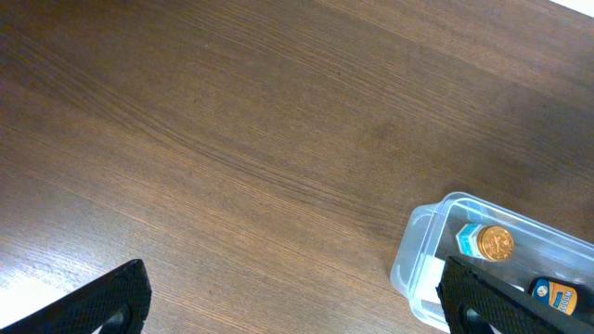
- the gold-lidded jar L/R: right
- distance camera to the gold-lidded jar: 33.9 centimeters
